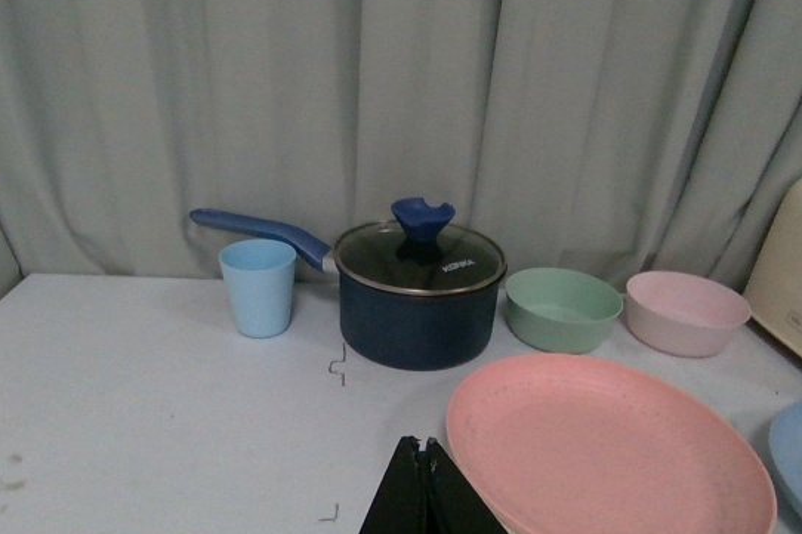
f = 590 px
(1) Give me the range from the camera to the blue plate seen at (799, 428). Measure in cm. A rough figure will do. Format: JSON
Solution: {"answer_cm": 48}
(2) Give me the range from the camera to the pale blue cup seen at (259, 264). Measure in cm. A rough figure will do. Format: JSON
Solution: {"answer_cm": 62}
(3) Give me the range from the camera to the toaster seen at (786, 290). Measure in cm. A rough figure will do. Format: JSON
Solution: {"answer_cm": 60}
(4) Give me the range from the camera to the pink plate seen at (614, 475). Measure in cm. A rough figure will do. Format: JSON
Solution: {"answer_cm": 44}
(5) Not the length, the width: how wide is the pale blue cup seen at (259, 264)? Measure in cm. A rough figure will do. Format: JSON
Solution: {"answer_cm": 6}
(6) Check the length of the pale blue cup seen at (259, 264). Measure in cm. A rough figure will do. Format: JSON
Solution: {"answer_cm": 10}
